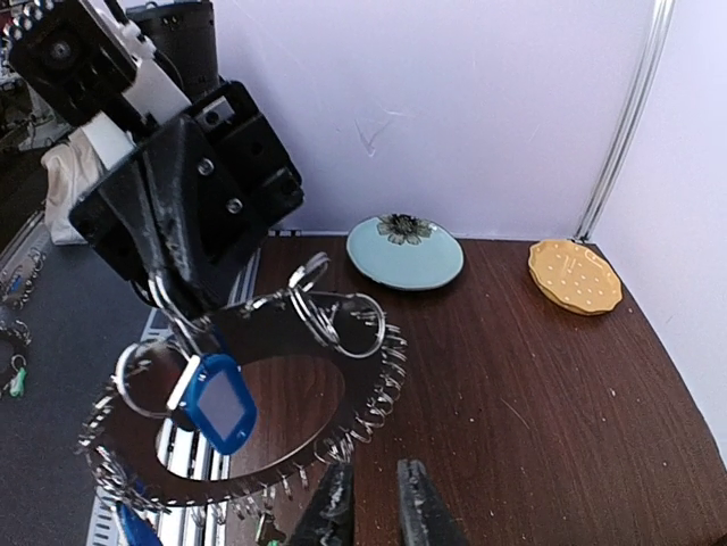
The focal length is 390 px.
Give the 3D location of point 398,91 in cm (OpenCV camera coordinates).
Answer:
(5.0, -29.8, 59.9)

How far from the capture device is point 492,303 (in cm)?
59.3

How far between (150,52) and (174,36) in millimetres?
60

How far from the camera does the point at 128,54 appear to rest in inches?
4.48

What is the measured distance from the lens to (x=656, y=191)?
579 millimetres

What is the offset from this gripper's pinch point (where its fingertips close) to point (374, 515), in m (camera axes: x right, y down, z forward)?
(0.005, 0.200, 0.253)

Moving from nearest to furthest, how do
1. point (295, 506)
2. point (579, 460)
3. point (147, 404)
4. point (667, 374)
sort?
point (147, 404), point (295, 506), point (579, 460), point (667, 374)

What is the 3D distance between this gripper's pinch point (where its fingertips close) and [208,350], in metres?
0.055

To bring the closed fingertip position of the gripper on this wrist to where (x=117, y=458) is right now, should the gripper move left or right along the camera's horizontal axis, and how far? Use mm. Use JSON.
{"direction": "left", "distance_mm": 85}

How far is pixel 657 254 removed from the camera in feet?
1.905

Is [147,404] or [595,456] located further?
[595,456]

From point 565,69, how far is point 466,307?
46.8 cm

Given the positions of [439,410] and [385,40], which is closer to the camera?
[439,410]

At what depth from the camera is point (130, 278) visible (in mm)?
167

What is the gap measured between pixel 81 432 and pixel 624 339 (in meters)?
0.819

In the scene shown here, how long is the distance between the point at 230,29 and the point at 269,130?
497mm

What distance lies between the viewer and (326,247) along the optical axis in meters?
0.665

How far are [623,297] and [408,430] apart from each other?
20.06 inches

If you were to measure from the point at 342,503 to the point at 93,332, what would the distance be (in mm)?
564

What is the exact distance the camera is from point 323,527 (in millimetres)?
62

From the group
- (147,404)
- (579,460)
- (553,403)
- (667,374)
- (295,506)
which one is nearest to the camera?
(147,404)

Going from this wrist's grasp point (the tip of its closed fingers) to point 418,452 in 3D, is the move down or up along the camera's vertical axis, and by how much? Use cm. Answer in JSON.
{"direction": "down", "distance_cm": 15.3}

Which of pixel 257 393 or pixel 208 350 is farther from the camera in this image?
pixel 257 393

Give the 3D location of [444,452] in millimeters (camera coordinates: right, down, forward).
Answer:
(88, 210, 406)

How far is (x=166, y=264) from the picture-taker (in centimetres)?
9.8

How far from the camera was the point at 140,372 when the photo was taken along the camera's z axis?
9.4 centimetres

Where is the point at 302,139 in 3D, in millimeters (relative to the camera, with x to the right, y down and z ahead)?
(-114, -227, 642)
